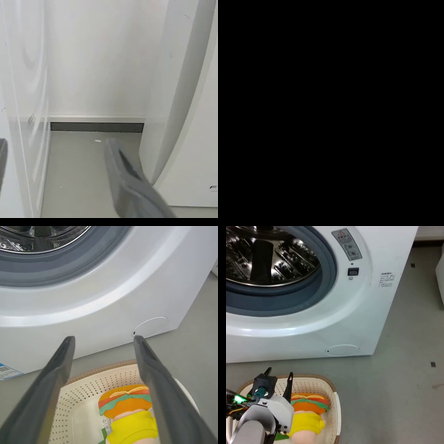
Which of the point at <166, 133> and the point at <132, 24> is the camera farther from?
I'd go with the point at <132, 24>.
the depth at the point at <208, 124>, in mm? No need to be exact.
It's 520 millimeters away.
Distance from the point at <166, 133> to the point at <208, 124>, in mm? No need to be exact.
Straight line: 97 millimeters.
Which of the two, the point at <155, 22> or the point at <187, 37>, is further from the camera?
The point at <155, 22> is the more distant one.
Can you tell me which is farther away, the point at <58, 197> or the point at <201, 104>?
I'd go with the point at <58, 197>.
